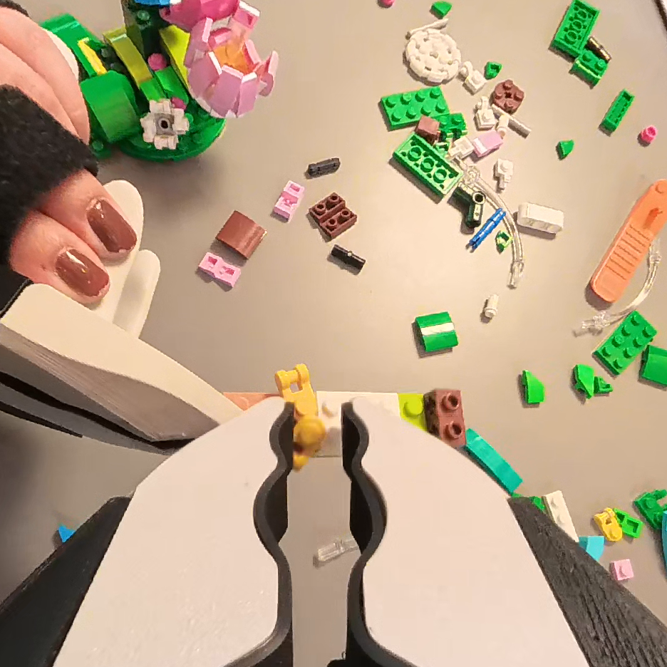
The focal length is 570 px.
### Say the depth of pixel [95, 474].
8.7 inches

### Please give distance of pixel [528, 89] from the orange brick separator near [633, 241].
3.8 inches

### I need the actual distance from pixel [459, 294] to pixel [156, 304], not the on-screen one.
5.5 inches

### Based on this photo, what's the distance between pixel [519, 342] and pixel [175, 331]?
6.3 inches

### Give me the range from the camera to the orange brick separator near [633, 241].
12.0 inches

